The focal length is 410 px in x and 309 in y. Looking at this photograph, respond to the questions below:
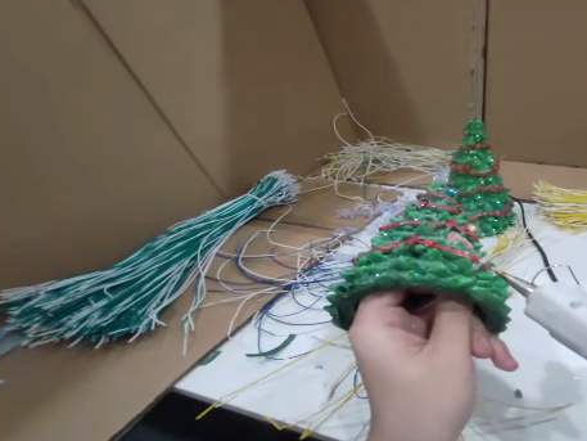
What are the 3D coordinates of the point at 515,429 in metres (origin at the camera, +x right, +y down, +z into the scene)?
(0.135, 0.180, 0.228)

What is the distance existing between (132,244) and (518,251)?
1.349 feet

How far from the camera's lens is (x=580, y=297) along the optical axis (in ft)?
0.462

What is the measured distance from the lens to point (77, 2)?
472 mm

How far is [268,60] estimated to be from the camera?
1.970 ft

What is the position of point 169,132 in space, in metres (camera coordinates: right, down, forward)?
(-0.122, -0.126, 0.531)

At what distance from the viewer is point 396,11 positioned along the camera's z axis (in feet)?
1.927

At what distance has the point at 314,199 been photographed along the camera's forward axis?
1.956 feet

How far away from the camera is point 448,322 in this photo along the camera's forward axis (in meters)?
0.188

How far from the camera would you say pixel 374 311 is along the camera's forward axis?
0.647 feet

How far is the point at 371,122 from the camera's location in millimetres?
759

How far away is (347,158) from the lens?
2.302 ft

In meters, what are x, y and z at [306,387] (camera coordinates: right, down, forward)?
(0.010, 0.160, 0.311)
